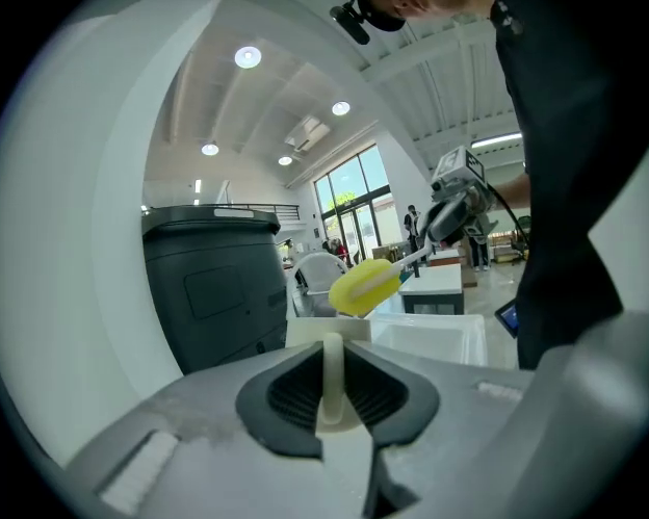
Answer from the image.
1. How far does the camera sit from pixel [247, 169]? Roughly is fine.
roughly 5.2 m
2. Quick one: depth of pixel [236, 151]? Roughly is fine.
roughly 4.7 m
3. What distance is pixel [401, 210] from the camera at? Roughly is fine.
roughly 4.3 m
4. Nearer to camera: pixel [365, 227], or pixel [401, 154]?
pixel [401, 154]
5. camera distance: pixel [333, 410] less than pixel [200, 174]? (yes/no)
yes
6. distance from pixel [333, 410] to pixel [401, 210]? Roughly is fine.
roughly 5.1 m
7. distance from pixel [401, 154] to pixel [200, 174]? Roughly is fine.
roughly 6.4 m
